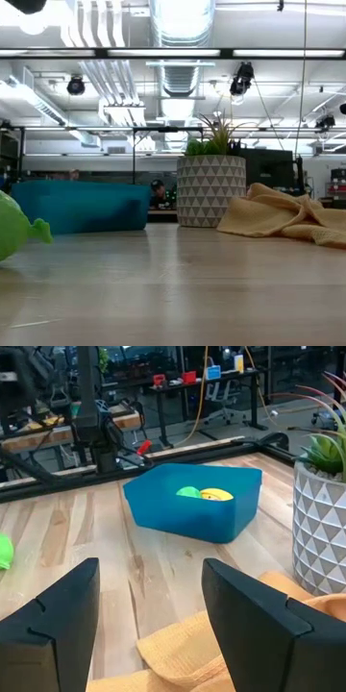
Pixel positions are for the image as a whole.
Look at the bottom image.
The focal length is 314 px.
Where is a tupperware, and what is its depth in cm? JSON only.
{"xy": [193, 499], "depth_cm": 40.9}
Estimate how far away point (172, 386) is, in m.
3.95
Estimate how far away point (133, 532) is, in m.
0.50
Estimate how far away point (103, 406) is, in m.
0.68
